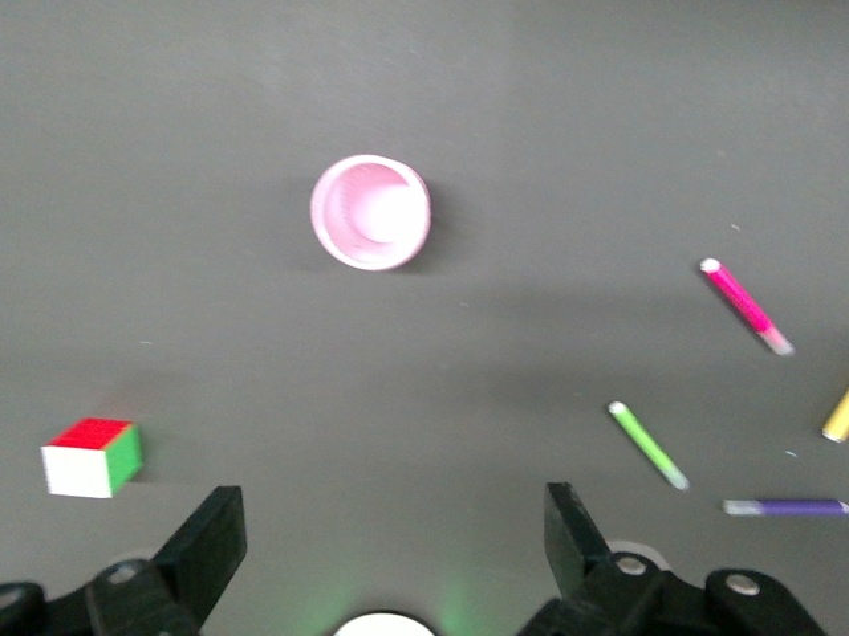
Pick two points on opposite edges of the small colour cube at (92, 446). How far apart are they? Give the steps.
Physical size ≈ 8.8 cm
Edges: (92, 418), (92, 497)
Apparent size = 497 - 418 = 79 px
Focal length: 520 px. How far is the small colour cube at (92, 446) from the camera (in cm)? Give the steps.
Distance from the camera = focal length · physical size / apparent size = 520 · 8.8 / 79 = 57.9 cm
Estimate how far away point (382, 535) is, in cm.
61.9
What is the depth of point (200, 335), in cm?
54.5
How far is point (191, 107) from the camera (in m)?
0.474
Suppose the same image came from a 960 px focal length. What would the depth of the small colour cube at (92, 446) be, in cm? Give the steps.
Distance from the camera = focal length · physical size / apparent size = 960 · 8.8 / 79 = 106.9 cm
